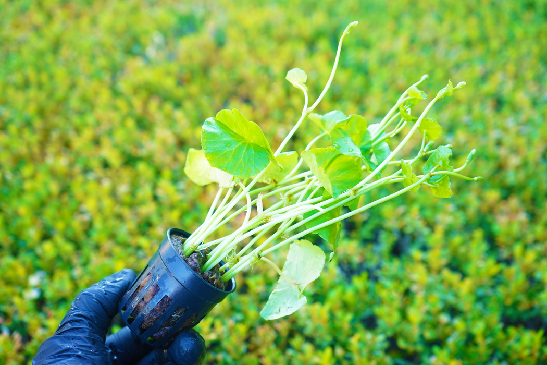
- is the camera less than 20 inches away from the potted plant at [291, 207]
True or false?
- True.
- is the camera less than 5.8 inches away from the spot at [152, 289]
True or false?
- False.
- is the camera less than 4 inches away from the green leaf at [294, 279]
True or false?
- False.
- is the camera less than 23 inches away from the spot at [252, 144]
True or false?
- True.
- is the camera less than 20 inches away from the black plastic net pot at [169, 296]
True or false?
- True.
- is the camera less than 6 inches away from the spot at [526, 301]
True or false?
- False.
